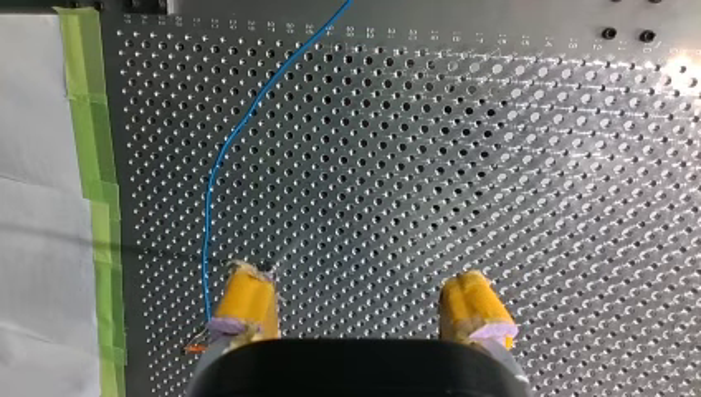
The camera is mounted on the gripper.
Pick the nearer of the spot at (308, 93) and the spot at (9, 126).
the spot at (308, 93)
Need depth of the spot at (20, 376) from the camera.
29.8 inches
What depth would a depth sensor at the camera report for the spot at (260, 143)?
20.9 inches
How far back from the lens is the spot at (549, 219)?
19.1 inches
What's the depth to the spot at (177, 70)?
20.7 inches
